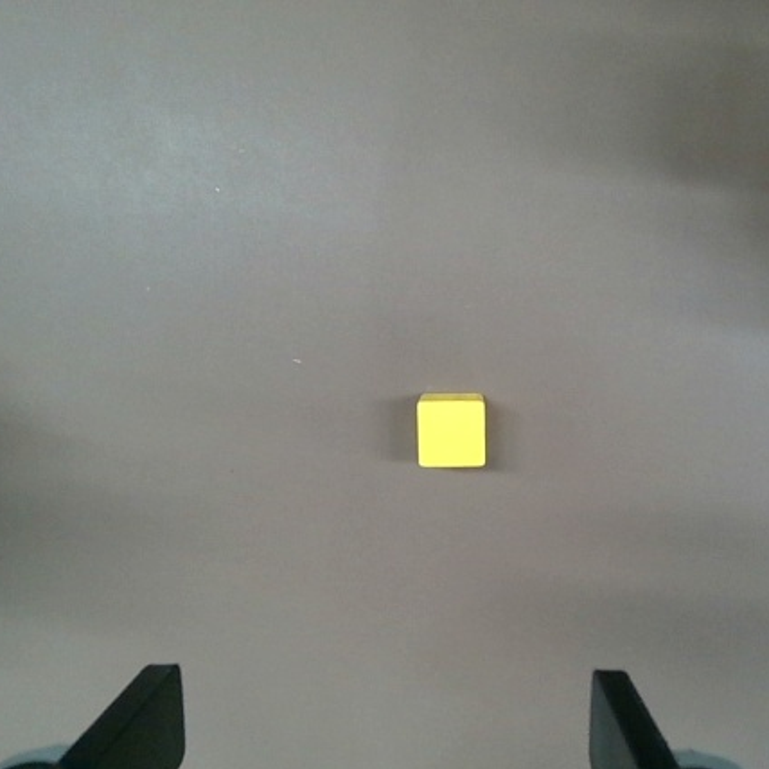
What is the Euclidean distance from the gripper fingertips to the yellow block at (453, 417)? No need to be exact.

Roughly 14 inches

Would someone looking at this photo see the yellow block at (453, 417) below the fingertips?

No

